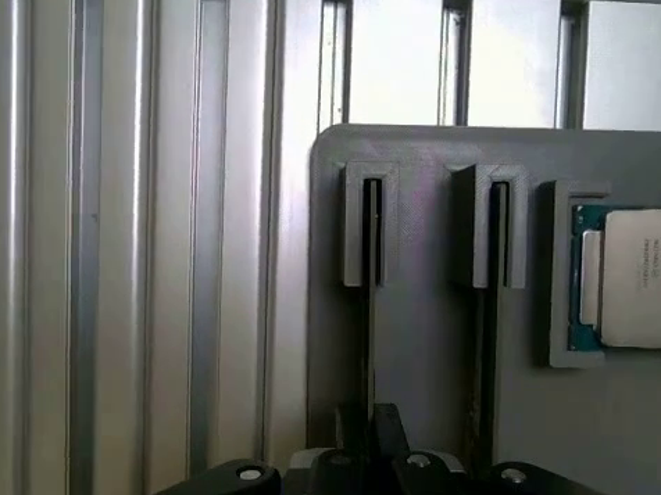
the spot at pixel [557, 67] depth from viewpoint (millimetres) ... 186
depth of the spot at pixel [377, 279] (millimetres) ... 156
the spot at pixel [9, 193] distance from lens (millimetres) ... 177
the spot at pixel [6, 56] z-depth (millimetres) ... 176
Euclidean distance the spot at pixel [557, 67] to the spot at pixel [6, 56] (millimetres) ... 182
